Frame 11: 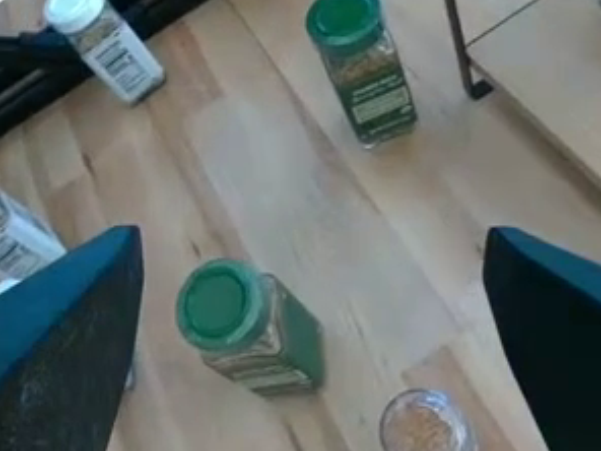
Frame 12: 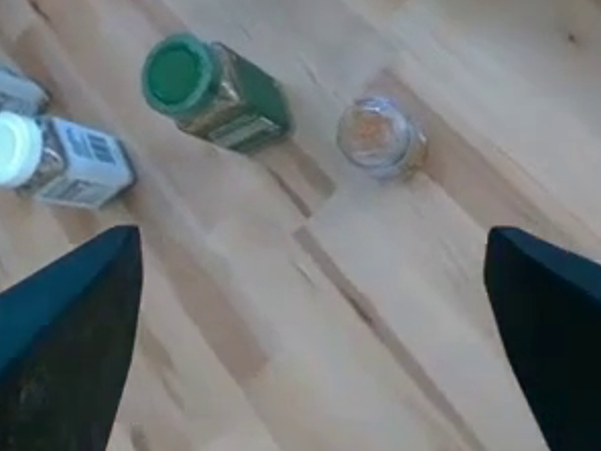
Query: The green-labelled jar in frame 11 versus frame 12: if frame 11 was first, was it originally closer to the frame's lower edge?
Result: yes
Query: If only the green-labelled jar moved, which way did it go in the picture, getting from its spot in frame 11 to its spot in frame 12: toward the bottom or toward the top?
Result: toward the top
